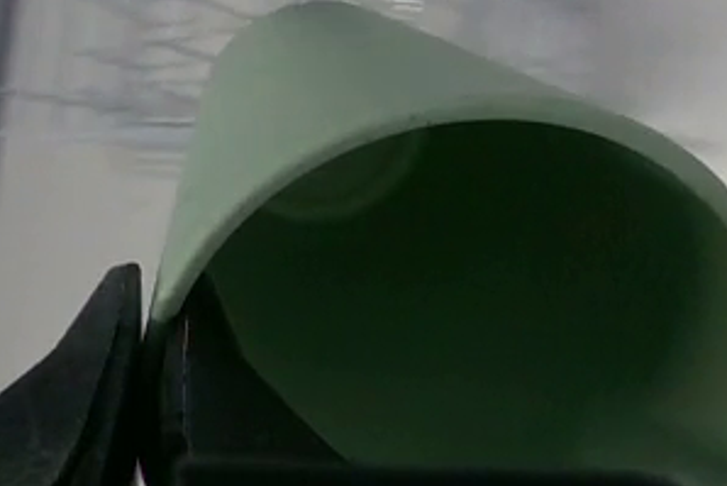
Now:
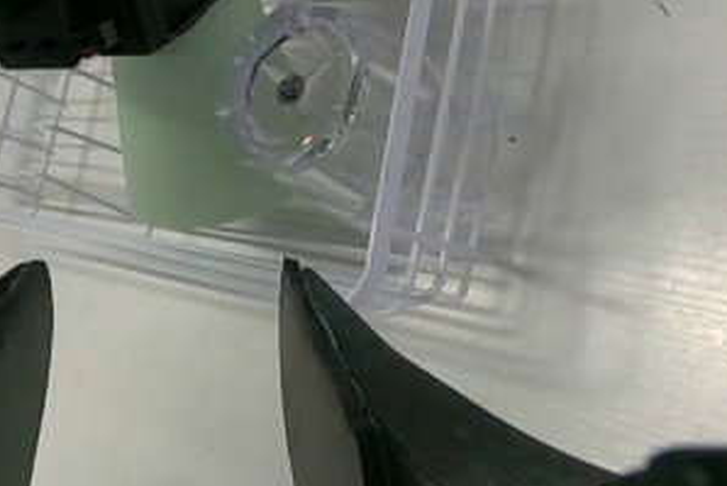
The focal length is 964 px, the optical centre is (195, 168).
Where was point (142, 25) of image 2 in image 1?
moved
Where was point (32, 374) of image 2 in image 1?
on the gripper
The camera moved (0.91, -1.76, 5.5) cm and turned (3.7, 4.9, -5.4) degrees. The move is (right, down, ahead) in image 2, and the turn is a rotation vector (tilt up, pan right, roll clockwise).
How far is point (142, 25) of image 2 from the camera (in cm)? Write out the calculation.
In image 1: it moved, so can't triangulate
Depth by eye ≈ 34.1 cm
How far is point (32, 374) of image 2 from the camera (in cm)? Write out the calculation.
In image 1: it moves with the camera, so can't triangulate
Depth by eye ≈ 13.7 cm
